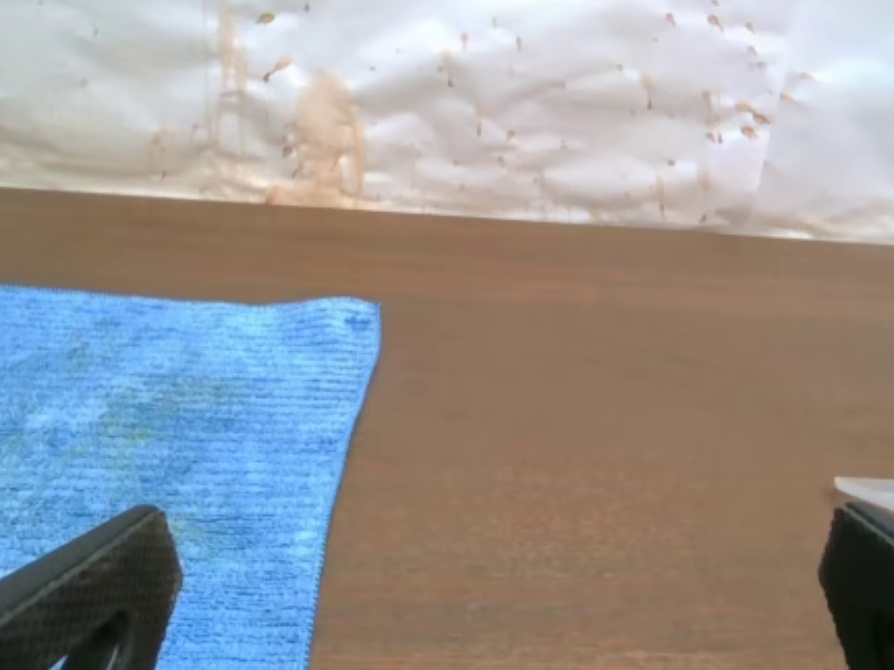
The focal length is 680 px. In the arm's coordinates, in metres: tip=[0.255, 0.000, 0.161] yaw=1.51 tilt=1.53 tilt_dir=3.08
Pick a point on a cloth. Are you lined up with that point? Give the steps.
Cloth: pixel (86, 444)
Going straight down, the gripper lands: below the picture
Error right in the picture ≈ -0.197 m
Error up in the picture ≈ 0.175 m
Picture right, in the arm's axes = (cos(yaw), sin(yaw)) = (cos(1.51), sin(1.51)) = (0.061, 0.998)
Picture up, in the arm's axes = (-sin(yaw), cos(yaw)) = (-0.998, 0.061)
Move = error right × picture right + error up × picture up = -0.197 × (0.061, 0.998) + 0.175 × (-0.998, 0.061) = (-0.187, -0.186) m
New position = tip + move = (0.255, 0.000) + (-0.187, -0.186) = (0.068, -0.186) m
Length of the move = √((-0.187)² + (-0.186)²) = 0.264 m
Lined up (within 0.02 m)? 0.264 ≥ 0.02, so no
